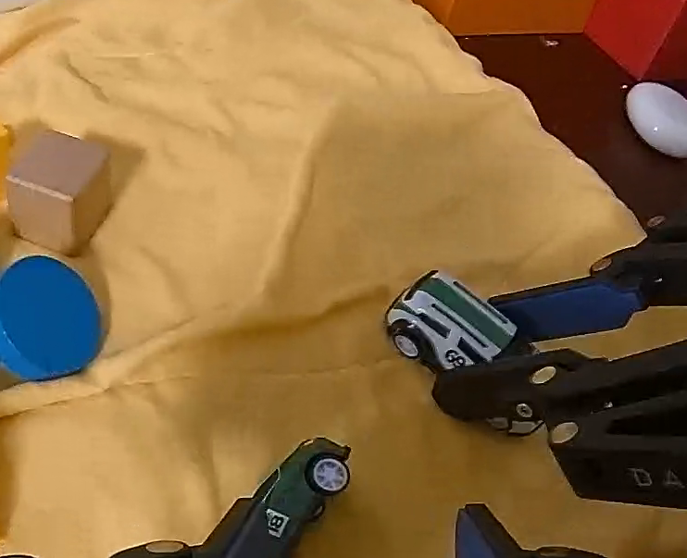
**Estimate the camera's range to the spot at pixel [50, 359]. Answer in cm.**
approx. 18.9 centimeters

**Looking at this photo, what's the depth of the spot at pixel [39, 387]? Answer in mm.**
approx. 191 millimeters

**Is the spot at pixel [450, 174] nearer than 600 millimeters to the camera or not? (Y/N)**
Y

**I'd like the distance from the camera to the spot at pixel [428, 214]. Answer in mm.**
approx. 268 millimeters

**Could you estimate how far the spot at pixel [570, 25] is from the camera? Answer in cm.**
approx. 42.9 centimeters

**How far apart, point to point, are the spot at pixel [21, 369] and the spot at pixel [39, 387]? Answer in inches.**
approx. 0.3 inches

